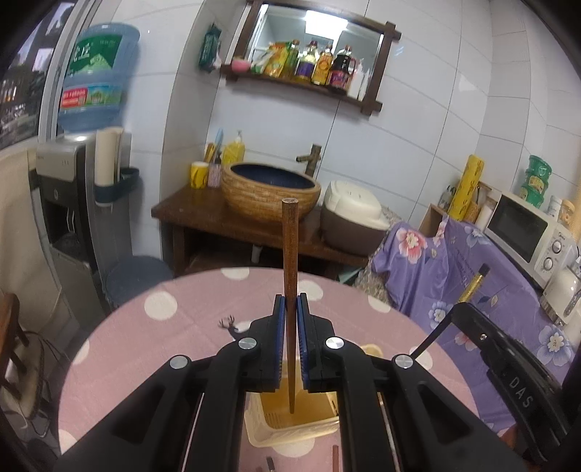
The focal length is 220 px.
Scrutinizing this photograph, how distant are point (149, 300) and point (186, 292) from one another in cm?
8.4

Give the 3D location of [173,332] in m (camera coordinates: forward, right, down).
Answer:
(0.326, -0.206, 0.155)

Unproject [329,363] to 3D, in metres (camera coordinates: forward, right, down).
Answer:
(0.070, 0.013, 0.042)

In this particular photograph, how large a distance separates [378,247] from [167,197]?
2.774ft

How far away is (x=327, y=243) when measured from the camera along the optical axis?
754mm

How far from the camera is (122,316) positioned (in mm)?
307

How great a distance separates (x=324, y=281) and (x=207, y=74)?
949mm

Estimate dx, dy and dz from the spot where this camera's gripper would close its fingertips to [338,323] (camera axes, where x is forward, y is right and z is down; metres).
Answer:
(0.322, 0.103, 0.138)

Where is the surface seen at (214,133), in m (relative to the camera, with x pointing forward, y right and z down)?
(0.970, -0.386, -0.549)

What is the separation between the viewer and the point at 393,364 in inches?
2.46

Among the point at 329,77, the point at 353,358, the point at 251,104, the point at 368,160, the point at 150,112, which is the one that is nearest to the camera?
the point at 353,358

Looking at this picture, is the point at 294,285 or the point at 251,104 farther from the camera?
the point at 251,104

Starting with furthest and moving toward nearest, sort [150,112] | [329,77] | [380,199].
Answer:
[380,199], [329,77], [150,112]

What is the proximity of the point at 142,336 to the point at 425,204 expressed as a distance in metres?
1.38

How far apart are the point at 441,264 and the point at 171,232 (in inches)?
44.92

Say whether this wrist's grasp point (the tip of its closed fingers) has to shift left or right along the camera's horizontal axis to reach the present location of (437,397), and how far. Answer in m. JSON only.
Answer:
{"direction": "right", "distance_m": 0.044}

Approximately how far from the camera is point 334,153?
101.9 cm

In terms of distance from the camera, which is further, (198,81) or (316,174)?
(316,174)

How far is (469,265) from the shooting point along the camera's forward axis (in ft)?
2.41

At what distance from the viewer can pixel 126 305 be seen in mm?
332

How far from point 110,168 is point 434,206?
1.49 meters

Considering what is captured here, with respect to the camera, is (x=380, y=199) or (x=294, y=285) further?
(x=380, y=199)

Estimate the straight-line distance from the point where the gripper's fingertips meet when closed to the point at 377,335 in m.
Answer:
0.40

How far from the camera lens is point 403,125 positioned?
918 millimetres

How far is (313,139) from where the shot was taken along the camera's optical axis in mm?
989

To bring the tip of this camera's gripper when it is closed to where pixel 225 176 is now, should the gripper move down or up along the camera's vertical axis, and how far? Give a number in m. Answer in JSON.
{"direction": "up", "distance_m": 0.269}

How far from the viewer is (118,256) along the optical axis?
2.402 feet
